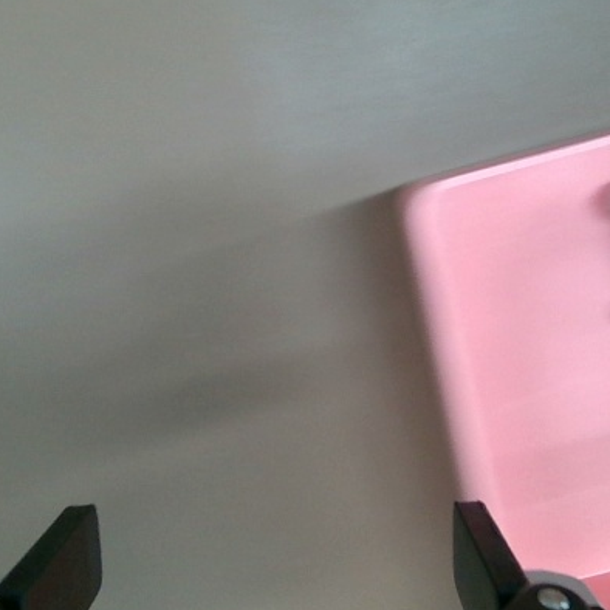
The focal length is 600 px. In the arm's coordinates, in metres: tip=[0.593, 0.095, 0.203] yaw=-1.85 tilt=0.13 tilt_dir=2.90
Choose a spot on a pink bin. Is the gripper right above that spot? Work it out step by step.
Pink bin: pixel (592, 384)
Going straight down, the gripper lands at: (293, 311)
Offset right in the image ≈ 0.189 m
Offset up in the image ≈ -0.052 m
Image right, in the arm's axes = (cos(yaw), sin(yaw)) = (cos(-1.85), sin(-1.85)) = (-0.276, -0.961)
Image up, in the arm's axes = (-sin(yaw), cos(yaw)) = (0.961, -0.276)
Move = offset right × image right + offset up × image up = 0.189 × (-0.276, -0.961) + (-0.052) × (0.961, -0.276) = (-0.102, -0.167) m
Target = tip + move = (0.593, 0.095) + (-0.102, -0.167) = (0.491, -0.072) m
Length of the move = √((-0.102)² + (-0.167)²) = 0.196 m
Lined up (within 0.02 m)? 0.196 ≥ 0.02, so no
